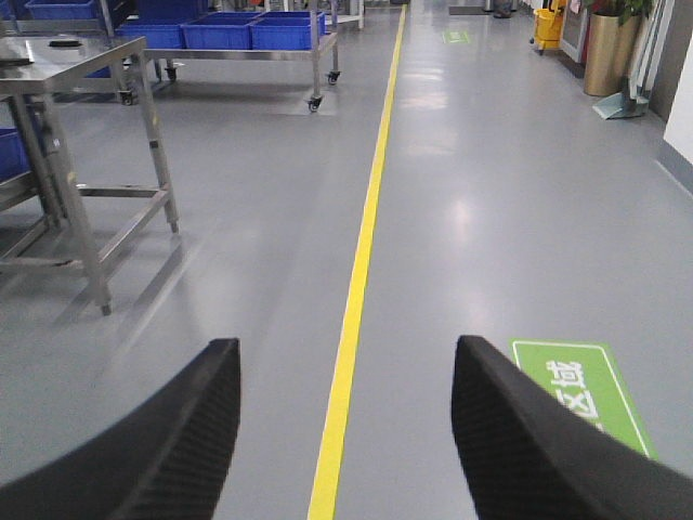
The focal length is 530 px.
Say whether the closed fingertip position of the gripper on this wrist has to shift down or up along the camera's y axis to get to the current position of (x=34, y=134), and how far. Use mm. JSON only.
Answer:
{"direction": "up", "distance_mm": 457}

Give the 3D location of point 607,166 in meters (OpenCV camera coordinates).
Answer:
(1.350, -0.392, 2.785)

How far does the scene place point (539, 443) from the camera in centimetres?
7.7

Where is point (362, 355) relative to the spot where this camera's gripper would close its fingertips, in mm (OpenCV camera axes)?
(48, 313, 1494)

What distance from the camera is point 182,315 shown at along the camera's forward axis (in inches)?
70.81

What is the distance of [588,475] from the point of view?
0.068m

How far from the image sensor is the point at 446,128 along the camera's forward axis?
334.8cm

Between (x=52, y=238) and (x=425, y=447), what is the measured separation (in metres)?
1.782

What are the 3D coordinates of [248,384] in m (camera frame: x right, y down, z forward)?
(-0.278, 0.403, 1.524)

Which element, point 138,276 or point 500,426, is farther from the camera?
point 138,276

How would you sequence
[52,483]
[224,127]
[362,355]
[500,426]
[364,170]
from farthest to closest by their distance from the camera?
[224,127] → [364,170] → [362,355] → [500,426] → [52,483]

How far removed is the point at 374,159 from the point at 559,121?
51.51 inches

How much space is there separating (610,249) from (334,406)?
130.7 cm

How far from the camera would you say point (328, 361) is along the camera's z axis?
159.4 cm

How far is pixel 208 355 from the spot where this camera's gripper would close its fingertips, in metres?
0.032

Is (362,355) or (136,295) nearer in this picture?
(362,355)

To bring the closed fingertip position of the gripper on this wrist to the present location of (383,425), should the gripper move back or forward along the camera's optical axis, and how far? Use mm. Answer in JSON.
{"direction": "forward", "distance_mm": 1273}

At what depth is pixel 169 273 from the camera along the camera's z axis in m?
2.017

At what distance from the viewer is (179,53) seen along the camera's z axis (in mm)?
3713

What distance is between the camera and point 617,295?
184.9 centimetres

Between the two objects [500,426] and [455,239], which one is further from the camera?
[455,239]

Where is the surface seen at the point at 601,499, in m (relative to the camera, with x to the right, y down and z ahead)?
(0.029, 0.030, 0.062)

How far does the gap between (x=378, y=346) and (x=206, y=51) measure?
9.235 feet

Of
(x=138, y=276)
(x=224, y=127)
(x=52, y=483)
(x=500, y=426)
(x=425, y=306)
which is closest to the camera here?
(x=52, y=483)

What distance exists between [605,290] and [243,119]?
2540mm

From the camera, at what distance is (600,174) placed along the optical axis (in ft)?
8.845

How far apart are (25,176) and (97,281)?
787 millimetres
